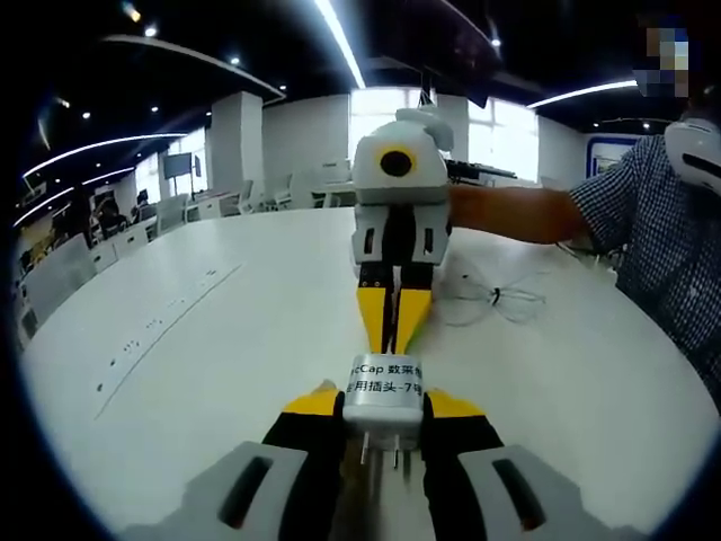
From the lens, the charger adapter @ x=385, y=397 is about 8 centimetres away.
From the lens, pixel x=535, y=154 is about 342 centimetres away.
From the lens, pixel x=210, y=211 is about 229 centimetres away.
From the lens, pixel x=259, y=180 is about 363 centimetres away.
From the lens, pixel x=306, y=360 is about 16 centimetres away.
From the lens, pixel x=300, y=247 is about 38 centimetres away.
